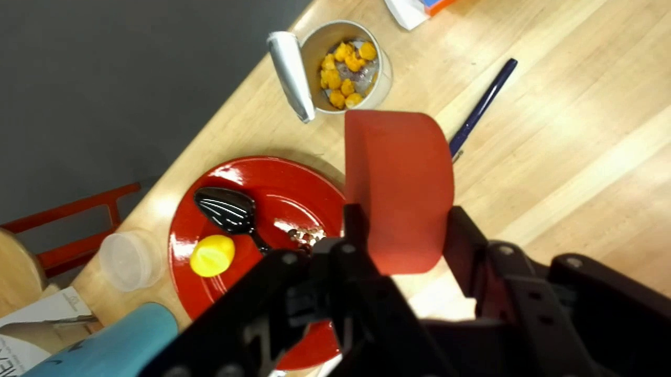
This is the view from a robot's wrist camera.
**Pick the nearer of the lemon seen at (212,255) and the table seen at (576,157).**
The table.

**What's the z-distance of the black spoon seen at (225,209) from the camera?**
45.2cm.

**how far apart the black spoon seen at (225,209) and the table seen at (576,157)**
37.6cm.

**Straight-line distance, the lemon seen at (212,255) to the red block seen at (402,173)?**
36.6cm.

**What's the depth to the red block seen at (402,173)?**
15.2cm.

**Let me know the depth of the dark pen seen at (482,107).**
38.3cm.

